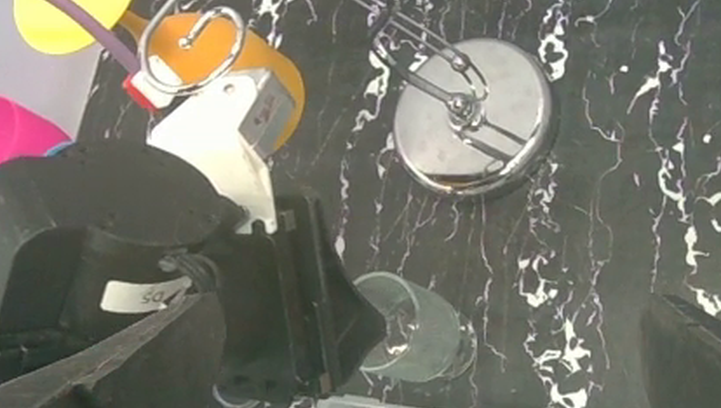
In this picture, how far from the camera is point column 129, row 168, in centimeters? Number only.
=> 26.0
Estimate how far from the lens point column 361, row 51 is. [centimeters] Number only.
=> 73.5
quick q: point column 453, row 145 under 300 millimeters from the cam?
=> no
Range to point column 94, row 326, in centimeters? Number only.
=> 25.6
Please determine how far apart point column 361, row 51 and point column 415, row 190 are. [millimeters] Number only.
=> 163
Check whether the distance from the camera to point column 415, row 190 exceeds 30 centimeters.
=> yes
